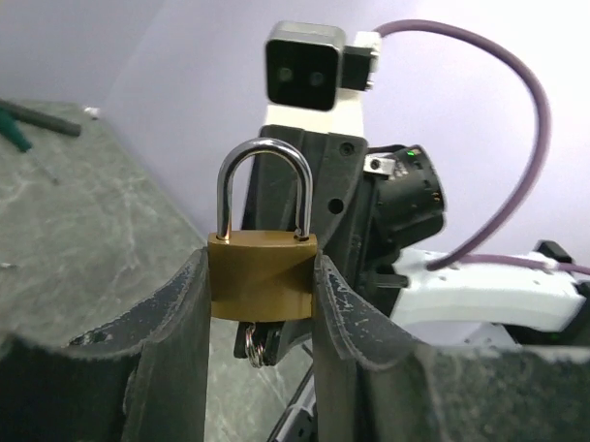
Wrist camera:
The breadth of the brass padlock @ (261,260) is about 3.1 cm.
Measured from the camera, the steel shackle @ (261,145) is 12.5 cm away.
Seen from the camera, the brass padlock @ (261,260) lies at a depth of 13.7 cm.
